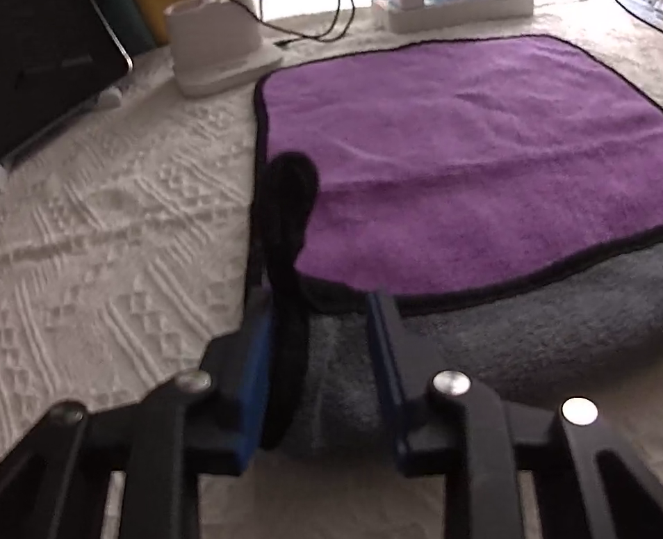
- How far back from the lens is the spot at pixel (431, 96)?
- I'd say 27.2 cm.
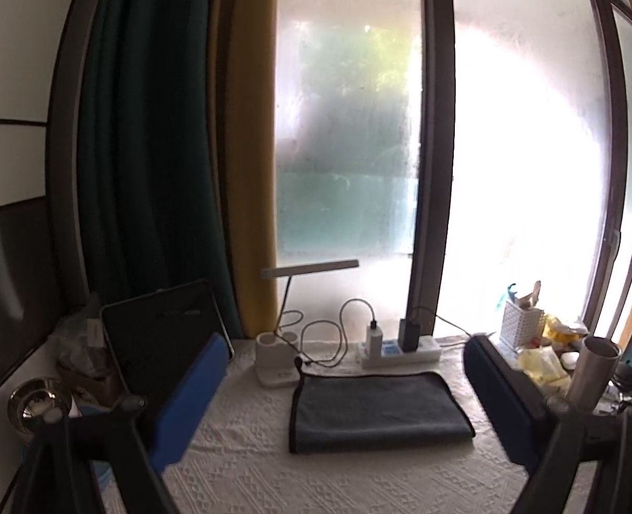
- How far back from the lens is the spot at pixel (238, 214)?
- I'd say 60.6 cm.
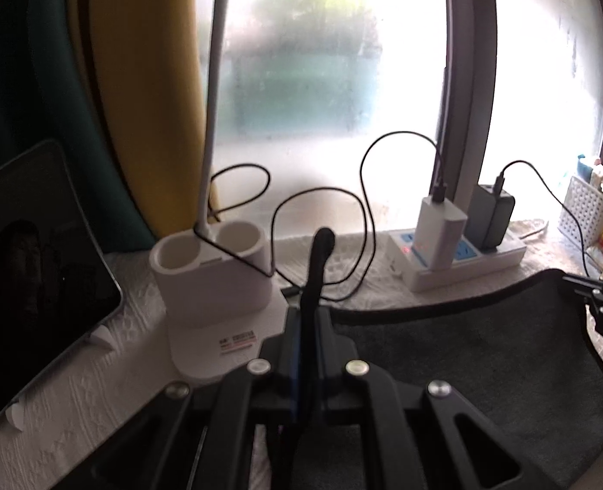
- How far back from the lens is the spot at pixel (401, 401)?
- I'd say 6.5 cm.
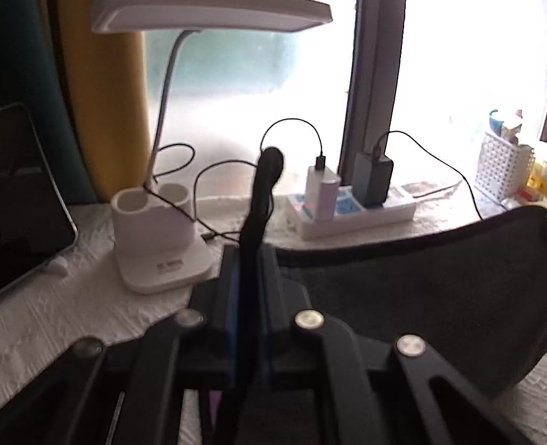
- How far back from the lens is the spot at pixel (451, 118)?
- I'd say 65.1 cm.
